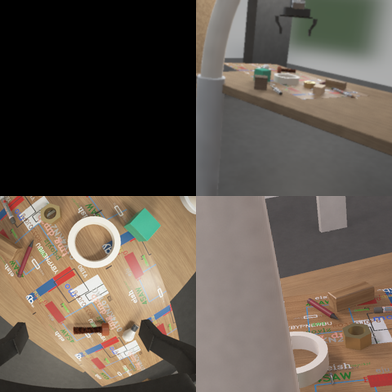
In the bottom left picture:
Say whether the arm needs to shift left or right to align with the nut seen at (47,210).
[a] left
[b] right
a
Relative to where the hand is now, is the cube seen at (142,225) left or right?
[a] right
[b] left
a
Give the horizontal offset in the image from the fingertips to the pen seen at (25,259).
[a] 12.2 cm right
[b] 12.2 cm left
b
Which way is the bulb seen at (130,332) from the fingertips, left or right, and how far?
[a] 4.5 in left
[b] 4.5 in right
b
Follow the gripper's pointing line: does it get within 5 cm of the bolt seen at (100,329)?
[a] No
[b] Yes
a
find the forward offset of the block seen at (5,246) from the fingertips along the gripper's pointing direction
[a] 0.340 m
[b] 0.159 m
b
